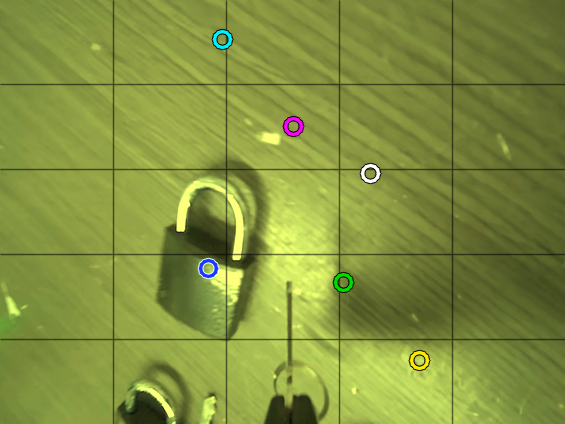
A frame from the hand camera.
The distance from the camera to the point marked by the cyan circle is one hundred six millimetres.
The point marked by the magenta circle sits one hundred four millimetres from the camera.
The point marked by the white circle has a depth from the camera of ninety-eight millimetres.
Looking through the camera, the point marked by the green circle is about one hundred ten millimetres away.
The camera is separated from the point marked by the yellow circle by one hundred six millimetres.
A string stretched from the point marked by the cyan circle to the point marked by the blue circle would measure sixty-six millimetres.
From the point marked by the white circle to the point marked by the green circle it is thirty-three millimetres.
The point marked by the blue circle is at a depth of one hundred sixteen millimetres.
